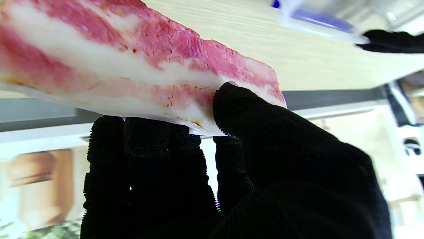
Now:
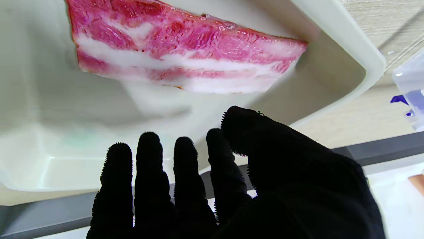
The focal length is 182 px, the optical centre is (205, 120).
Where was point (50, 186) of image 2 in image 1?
out of view
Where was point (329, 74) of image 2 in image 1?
out of view
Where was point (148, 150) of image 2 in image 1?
moved
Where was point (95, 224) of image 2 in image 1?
on the gripper
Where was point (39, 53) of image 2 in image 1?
out of view
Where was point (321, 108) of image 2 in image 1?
out of view
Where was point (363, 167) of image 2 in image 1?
hidden
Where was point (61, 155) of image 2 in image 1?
out of view
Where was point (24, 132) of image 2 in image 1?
out of view
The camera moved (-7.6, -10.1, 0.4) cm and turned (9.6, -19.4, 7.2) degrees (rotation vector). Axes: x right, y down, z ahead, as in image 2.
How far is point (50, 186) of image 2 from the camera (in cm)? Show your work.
Match in image 1: out of view, so can't triangulate
Estimated depth ≈ 22.2 cm
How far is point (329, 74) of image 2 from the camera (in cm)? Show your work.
Match in image 1: out of view, so can't triangulate
Estimated depth ≈ 13.8 cm
